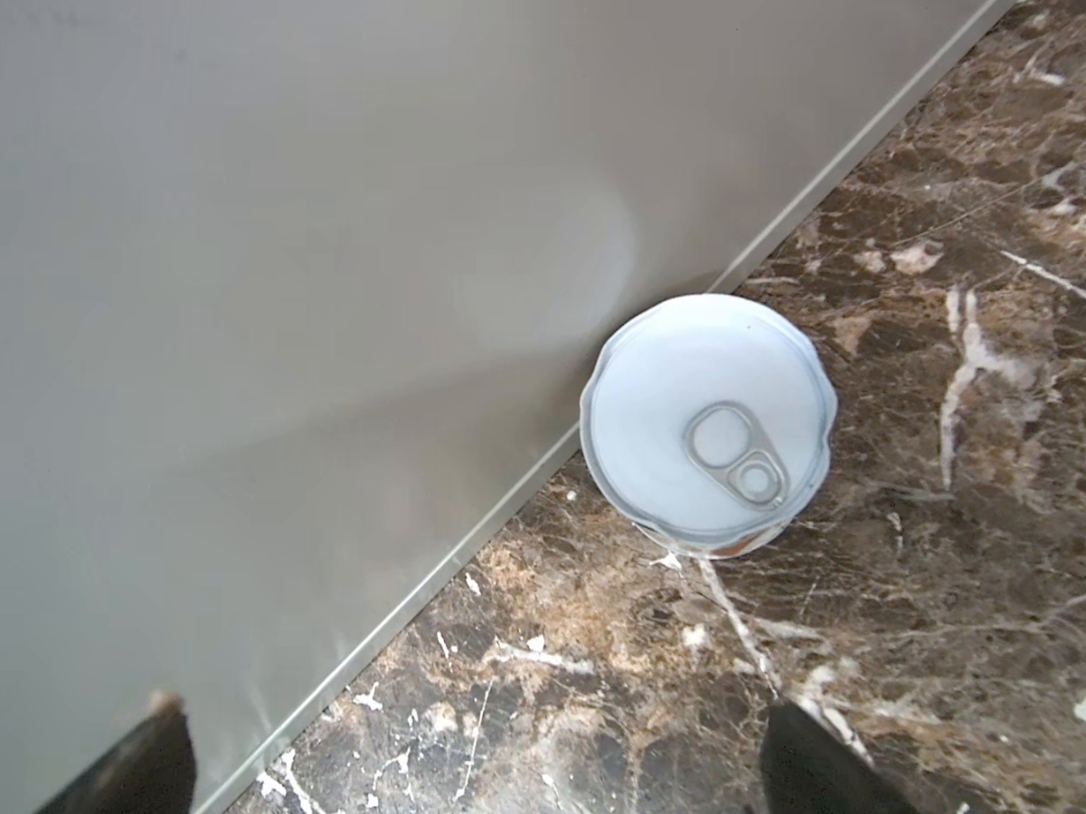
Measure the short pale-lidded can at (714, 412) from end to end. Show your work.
Actual span ≈ 7.4 cm
Edge pixels: (625, 515), (792, 325)
Span in pixels = √((792 − 625)² + (515 − 325)²) = 253 px
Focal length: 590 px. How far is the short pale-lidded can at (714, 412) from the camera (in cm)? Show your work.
Depth = focal length × actual span / span in pixels = 590 × 7.4 / 253 = 17.3 cm
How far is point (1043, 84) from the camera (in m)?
0.230
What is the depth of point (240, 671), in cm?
20.5
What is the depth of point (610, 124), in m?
0.143
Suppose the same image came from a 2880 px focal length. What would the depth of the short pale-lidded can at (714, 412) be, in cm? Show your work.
Depth = focal length × actual span / span in pixels = 2880 × 7.4 / 253 = 84.2 cm
